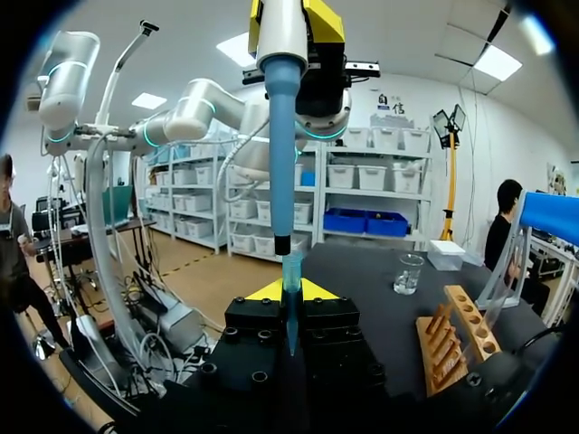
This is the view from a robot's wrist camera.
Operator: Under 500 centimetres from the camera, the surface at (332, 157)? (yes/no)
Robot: yes
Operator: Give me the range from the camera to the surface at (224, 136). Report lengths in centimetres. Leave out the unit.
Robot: 234.5
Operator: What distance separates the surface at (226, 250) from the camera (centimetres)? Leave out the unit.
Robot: 260.4
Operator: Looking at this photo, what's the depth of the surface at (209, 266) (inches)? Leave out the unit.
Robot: 81.7
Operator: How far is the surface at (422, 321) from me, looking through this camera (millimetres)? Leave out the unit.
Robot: 240
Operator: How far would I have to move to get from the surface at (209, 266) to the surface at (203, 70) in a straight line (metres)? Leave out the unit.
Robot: 2.755
